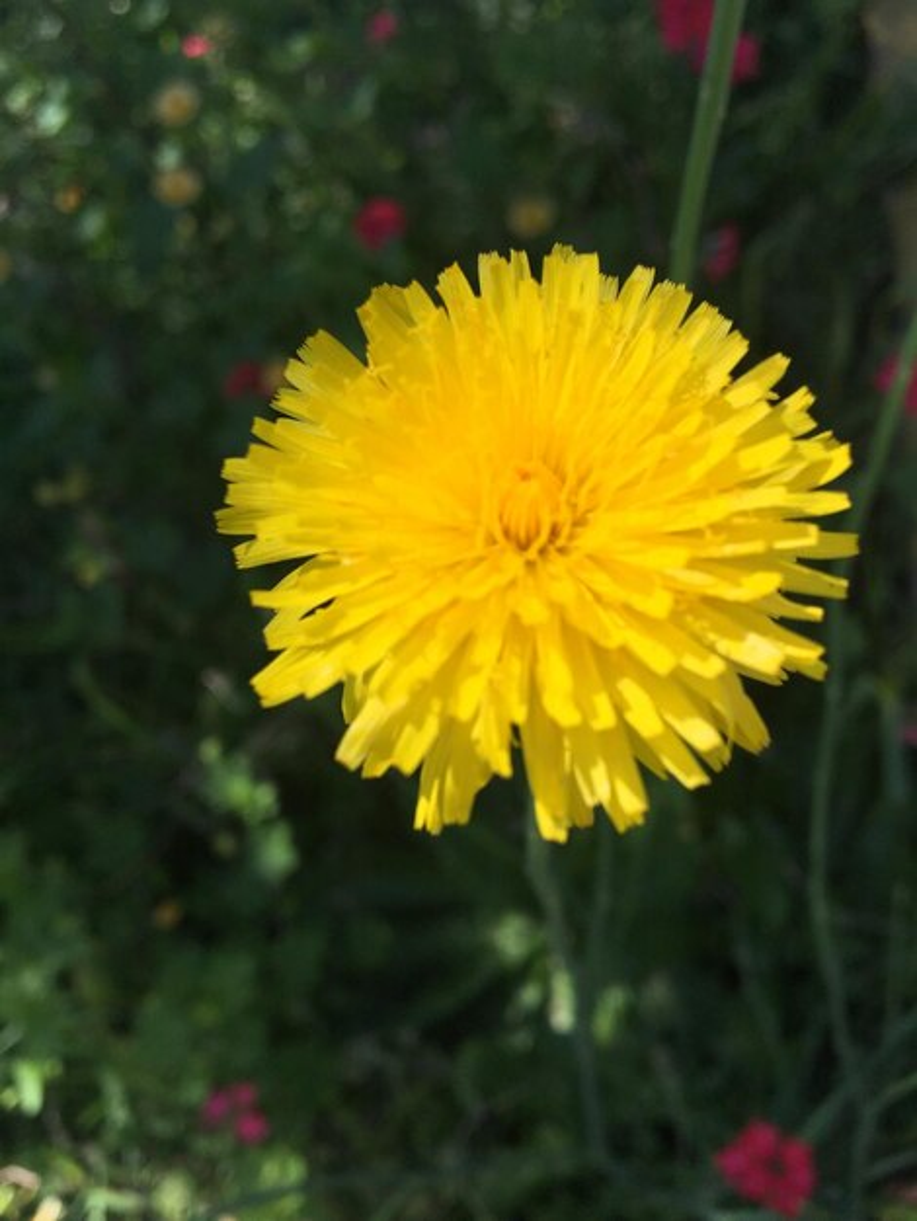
point (x=490, y=558) depth (from camera):
126 mm.
straight-line distance the flower center at (x=531, y=508) to the flower disc florets at (x=537, y=535):
2 mm.
point (x=490, y=558) → point (x=677, y=552) length:
13 mm.
depth order point (x=506, y=833) vs point (x=358, y=377) - farther:
Point (x=506, y=833).
lens-to-flower disc florets distance:
127 mm.
